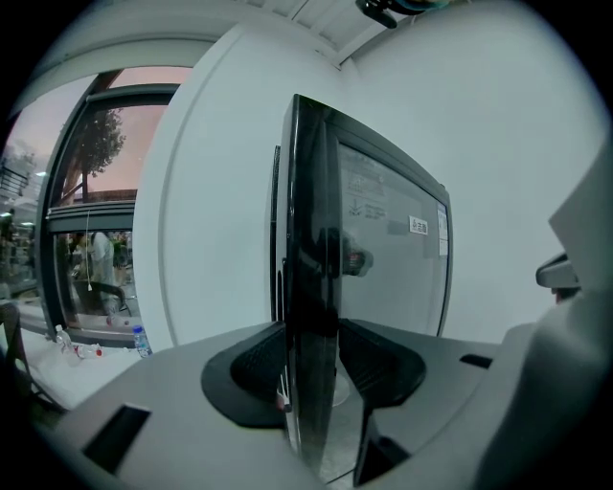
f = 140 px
How far is the point at (236, 223) from me, looking through this camera?
Answer: 26.2 cm
Compare the depth of the point at (297, 112) and the point at (181, 184). Which is farther?
Answer: The point at (181, 184)
Determine the distance from the point at (178, 295) to the point at (181, 184).
Answer: 23.5 cm
Is the point at (211, 283) out past 20 cm from the camera?
Answer: Yes
How much distance lies between the point at (211, 283) and the point at (297, 112), point to point?
Answer: 29.7 cm
